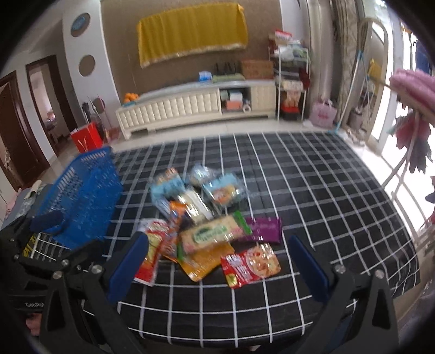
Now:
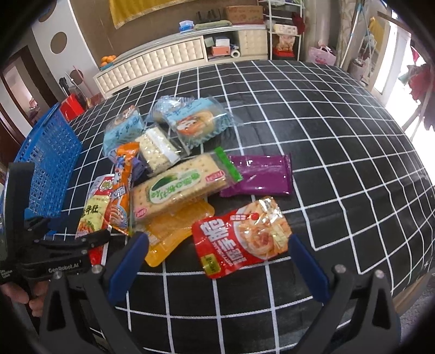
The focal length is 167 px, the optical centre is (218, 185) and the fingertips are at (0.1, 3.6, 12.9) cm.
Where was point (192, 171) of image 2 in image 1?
[222, 226]
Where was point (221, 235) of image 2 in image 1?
[238, 263]
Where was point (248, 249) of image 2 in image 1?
[253, 271]
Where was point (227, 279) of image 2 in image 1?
[240, 289]
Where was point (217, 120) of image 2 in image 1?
[238, 194]
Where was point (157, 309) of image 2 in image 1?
[194, 307]
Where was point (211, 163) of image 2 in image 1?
[233, 222]
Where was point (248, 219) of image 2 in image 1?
[254, 255]
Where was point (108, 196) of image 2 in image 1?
[160, 235]
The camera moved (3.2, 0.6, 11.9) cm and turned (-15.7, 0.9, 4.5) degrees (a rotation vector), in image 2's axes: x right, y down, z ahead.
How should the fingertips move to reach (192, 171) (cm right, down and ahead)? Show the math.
Same point in image 1: (222, 226)
Lens distortion: small
With the camera's turn undone = (222, 226) rotated by (15.7, -0.9, -4.5) degrees = (221, 179)
Shift in x = 221 − 192 = 29 px
Pixels from centre = 221 − 218 = 3 px
Depth = (focal length × move right − pixels from centre × move ahead) / shift = (167 × 3.2 − 3 × 11.9) / 29 = (534.4 − 35.7) / 29 = 498.7 / 29 = 17.2 cm
Right of the camera = (x − centre x) × depth / focal length = (192 − 218) × 17.2 / 167 = -2.7 cm
Down from the camera = (y − centre y) × depth / focal length = (171 − 185) × 17.2 / 167 = -1.4 cm
Offset = (right, down, depth) − fingertips = (-2.7, -1.4, 17.2) − (0.1, 3.6, 12.9) = (-2.8, -5.0, 4.3) cm
Between the fingers? no
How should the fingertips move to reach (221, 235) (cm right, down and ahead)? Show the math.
Same point in image 1: (238, 263)
Lens distortion: too large to triangulate
Depth ≈ 14.5 cm
Right of the camera ≈ 0.3 cm
Down from the camera ≈ 4.5 cm
Offset = (right, down, depth) − fingertips = (0.3, 4.5, 14.5) − (0.1, 3.6, 12.9) = (0.2, 0.9, 1.6) cm
Between the fingers? maybe
